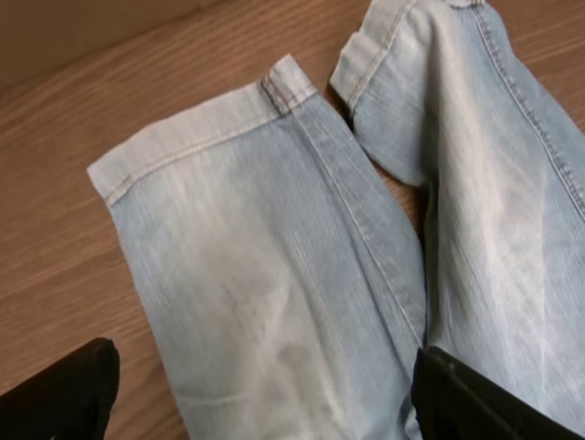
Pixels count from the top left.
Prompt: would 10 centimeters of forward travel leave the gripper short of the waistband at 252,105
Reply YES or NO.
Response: YES

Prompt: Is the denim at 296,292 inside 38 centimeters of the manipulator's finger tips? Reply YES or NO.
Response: YES

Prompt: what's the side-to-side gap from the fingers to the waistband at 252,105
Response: 0.6 inches left

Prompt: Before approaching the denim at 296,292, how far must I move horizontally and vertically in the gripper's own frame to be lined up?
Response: 0.8 inches right, 4.6 inches down

